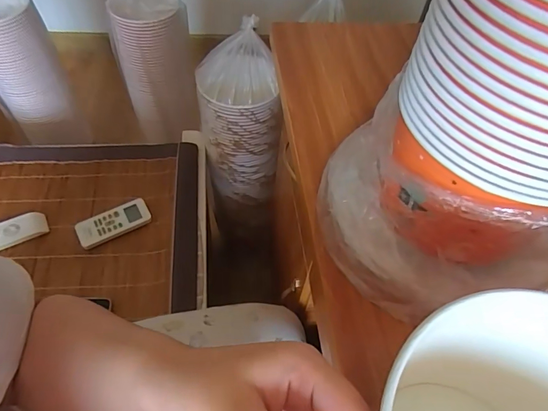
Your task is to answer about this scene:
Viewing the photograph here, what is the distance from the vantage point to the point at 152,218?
2.465ft

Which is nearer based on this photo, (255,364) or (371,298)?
(255,364)

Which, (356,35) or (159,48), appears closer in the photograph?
(356,35)

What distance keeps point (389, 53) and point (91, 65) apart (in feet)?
4.919

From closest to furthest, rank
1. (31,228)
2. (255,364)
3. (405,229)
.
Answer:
(255,364) → (405,229) → (31,228)

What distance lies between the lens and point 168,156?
2.756ft

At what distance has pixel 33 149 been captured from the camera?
2.787 ft

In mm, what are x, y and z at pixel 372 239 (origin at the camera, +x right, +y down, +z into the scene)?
(84, 29, 336)

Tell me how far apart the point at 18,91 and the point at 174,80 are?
1.329 ft

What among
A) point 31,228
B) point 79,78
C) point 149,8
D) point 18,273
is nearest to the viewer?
point 18,273

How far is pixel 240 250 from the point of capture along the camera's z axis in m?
1.149

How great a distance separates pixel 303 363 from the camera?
195mm

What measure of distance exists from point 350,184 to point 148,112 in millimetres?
915

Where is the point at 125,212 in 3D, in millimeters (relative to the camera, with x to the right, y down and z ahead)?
(-281, 14, 751)

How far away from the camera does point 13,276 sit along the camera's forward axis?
1.139ft

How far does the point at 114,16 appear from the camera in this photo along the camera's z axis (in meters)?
0.908

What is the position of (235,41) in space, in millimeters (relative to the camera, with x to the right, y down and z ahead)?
(-69, -298, 720)

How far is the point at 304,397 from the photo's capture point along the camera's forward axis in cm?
18.8

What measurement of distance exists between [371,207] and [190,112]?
2.826 ft

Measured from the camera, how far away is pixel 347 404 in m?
0.179

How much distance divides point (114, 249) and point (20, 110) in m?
0.616

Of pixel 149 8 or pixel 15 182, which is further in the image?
pixel 149 8

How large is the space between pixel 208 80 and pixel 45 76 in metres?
0.587
